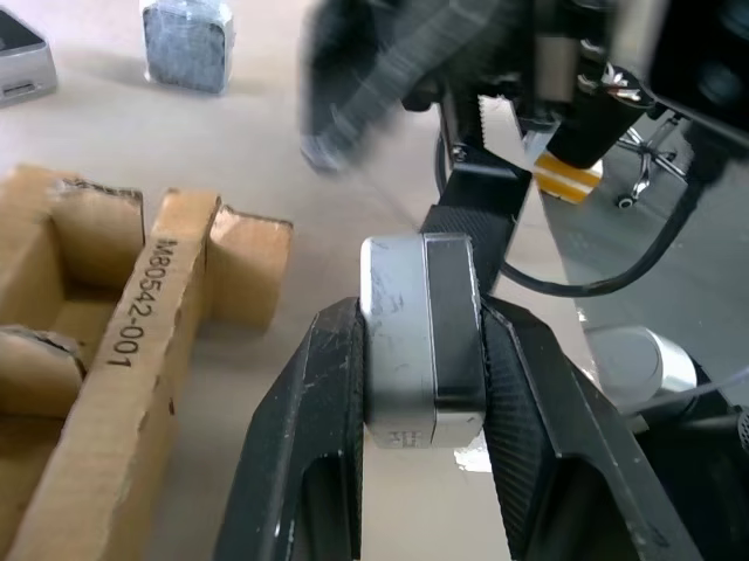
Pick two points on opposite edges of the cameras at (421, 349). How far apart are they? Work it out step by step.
Real span ~ 4.1 cm
Edge pixels: (417, 236), (426, 448)
Span in pixels = sqrt((426 - 417)**2 + (448 - 236)**2) = 212 px
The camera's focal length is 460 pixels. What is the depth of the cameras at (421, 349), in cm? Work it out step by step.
Distance = focal length * real span / span in pixels = 460 * 4.1 / 212 = 8.9 cm
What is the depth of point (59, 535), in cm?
8.7
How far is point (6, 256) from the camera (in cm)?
12.0
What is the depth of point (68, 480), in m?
0.093
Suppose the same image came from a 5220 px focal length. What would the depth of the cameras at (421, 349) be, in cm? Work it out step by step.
Distance = focal length * real span / span in pixels = 5220 * 4.1 / 212 = 101.0 cm
